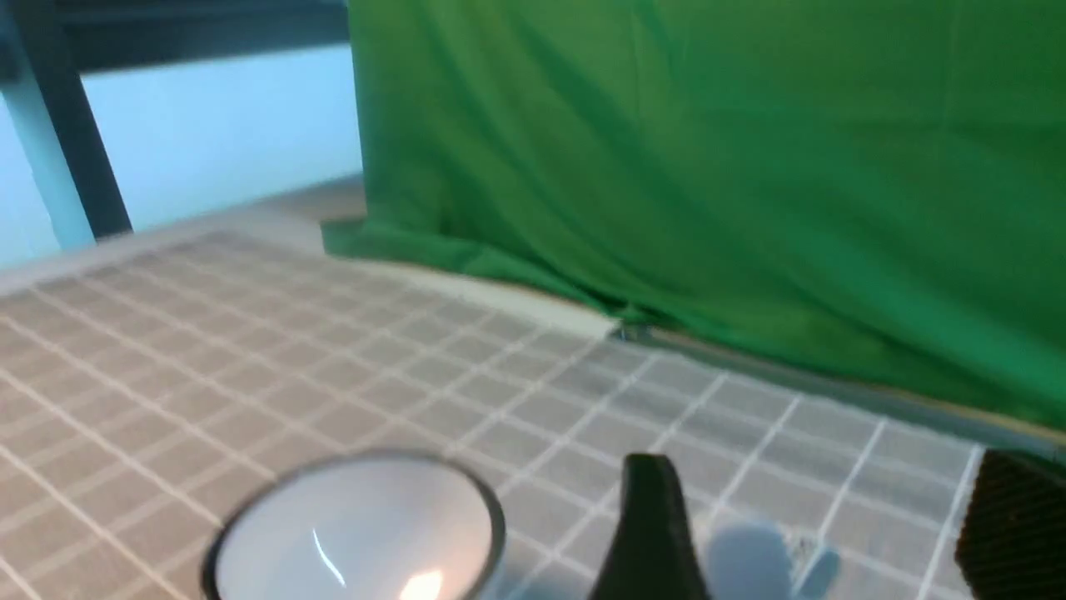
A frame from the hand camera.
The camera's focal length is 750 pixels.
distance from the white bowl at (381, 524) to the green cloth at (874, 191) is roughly 33.5 centimeters
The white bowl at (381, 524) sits 33.3 centimeters from the camera.
